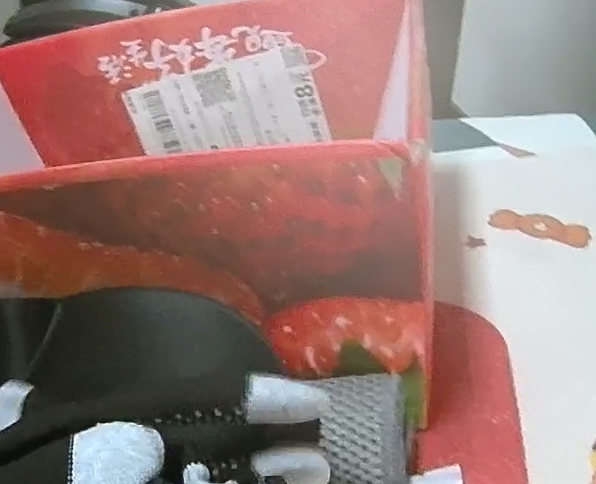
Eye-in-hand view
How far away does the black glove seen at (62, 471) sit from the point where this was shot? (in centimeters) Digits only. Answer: 12.8
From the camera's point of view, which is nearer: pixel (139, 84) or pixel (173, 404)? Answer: pixel (173, 404)
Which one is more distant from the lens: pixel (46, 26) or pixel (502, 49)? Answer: pixel (502, 49)
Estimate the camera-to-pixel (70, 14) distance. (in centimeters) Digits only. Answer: 93.0
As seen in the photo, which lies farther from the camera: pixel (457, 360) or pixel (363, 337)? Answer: pixel (457, 360)
